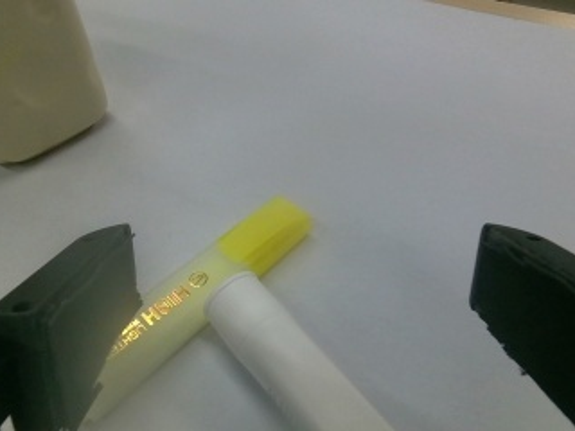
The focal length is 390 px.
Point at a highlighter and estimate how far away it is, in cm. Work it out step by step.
Position in the image: (248, 248)
Edges: (163, 280), (204, 326)
Size in the image = √((204 − 163)² + (326 − 280)²) = 62 px
True size ≈ 2.5 cm
Distance = focal length × true size / size in the image = 390 × 2.5 / 62 = 15.7 cm
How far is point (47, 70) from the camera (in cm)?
20.2
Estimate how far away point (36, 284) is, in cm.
6.8
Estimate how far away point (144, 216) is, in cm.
19.5
